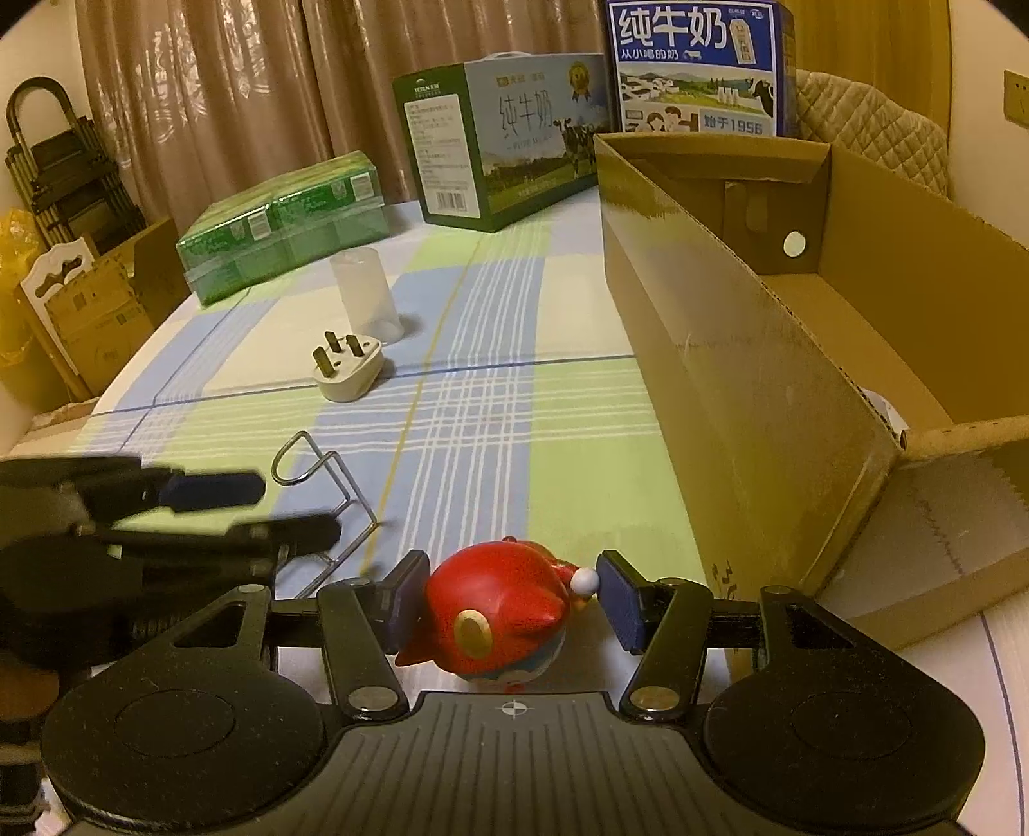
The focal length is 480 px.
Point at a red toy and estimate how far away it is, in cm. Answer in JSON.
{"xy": [501, 602], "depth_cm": 11.2}
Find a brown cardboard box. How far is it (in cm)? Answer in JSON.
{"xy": [766, 355], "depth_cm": 10.6}
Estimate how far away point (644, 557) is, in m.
0.20
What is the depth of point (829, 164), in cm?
29.0
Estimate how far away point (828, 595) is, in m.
0.09
